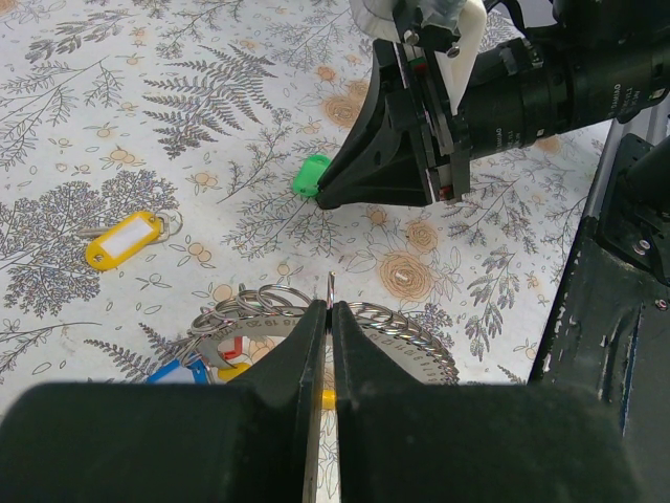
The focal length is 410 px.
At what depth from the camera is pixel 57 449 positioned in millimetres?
31

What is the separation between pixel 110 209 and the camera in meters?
0.26

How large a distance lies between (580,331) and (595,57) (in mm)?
197

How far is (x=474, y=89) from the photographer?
21.2 centimetres

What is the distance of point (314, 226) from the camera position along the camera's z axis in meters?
0.30

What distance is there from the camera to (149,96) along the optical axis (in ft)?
1.06

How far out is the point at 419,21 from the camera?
14.9cm

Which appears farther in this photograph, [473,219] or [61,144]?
[473,219]

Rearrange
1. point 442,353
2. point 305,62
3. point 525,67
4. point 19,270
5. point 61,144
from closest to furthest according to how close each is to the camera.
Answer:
point 442,353 → point 525,67 → point 19,270 → point 61,144 → point 305,62

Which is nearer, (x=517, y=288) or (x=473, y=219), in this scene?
(x=517, y=288)

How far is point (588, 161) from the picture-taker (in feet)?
1.42

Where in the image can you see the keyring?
[403, 327]

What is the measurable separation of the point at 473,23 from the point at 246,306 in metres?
0.14

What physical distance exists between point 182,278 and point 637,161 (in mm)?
431

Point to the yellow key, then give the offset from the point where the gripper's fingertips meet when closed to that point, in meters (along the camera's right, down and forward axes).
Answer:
[124,238], offset (-0.128, -0.030, 0.101)

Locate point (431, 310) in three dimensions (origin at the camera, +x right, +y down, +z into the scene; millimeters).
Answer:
(66, 38, 284)

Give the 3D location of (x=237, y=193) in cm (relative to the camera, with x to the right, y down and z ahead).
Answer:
(-7.3, -4.6, 29.5)

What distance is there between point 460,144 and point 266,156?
0.571 feet

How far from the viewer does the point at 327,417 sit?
23.0 centimetres
